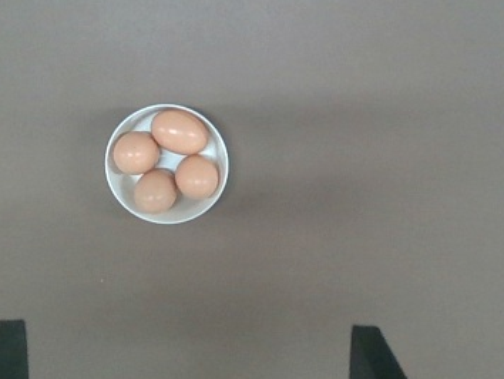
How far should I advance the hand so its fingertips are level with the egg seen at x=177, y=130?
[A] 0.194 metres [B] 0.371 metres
[B] 0.371 metres
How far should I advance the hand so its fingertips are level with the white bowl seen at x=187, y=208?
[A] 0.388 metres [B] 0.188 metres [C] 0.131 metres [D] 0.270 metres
[A] 0.388 metres
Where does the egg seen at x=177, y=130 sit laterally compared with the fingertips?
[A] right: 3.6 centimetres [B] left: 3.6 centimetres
[B] left: 3.6 centimetres
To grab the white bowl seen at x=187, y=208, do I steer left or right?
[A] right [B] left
[B] left
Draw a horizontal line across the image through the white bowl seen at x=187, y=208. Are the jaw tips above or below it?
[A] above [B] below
[B] below
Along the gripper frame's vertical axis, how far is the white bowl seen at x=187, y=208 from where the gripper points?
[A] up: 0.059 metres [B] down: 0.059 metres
[B] down: 0.059 metres
